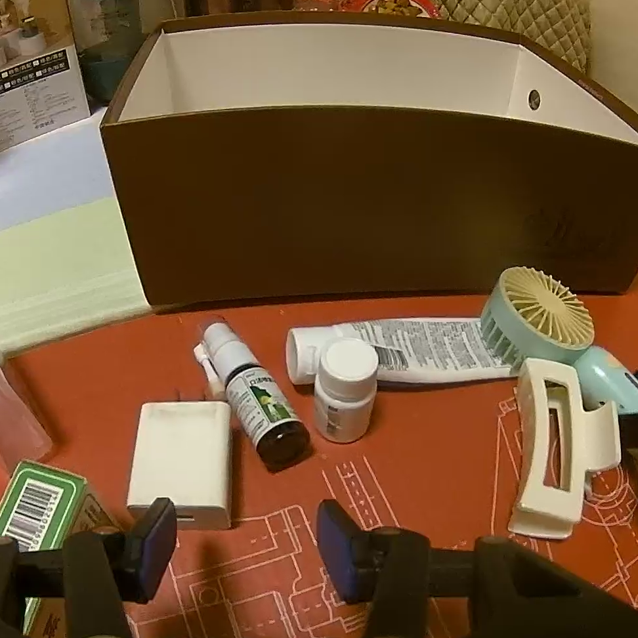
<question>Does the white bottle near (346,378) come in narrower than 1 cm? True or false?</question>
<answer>False</answer>
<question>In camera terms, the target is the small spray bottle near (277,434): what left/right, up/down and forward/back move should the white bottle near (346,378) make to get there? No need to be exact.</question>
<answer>3 cm to the left, 2 cm down and 1 cm forward</answer>
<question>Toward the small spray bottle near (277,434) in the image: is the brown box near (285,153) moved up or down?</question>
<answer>Down</answer>
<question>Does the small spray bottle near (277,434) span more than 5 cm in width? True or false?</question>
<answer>False</answer>
